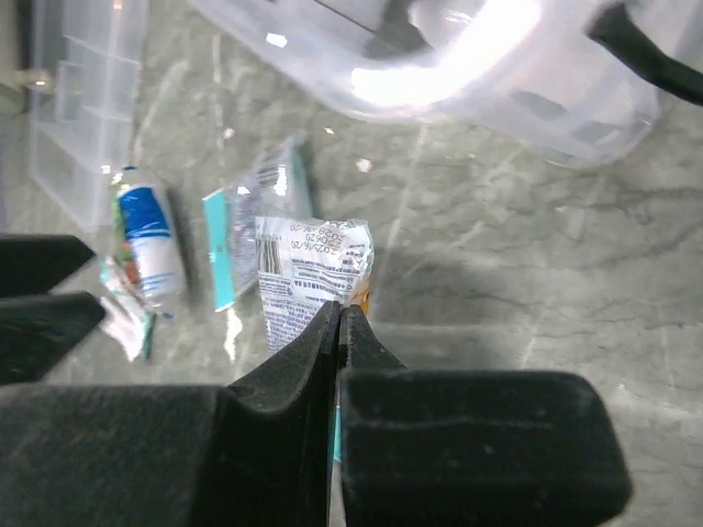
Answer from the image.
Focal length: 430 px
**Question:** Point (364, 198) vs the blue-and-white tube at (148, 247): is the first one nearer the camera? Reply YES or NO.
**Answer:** YES

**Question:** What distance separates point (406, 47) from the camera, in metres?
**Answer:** 0.192 metres

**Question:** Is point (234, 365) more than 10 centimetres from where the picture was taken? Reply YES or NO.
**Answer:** YES

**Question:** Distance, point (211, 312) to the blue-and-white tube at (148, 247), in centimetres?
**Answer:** 6.2 centimetres

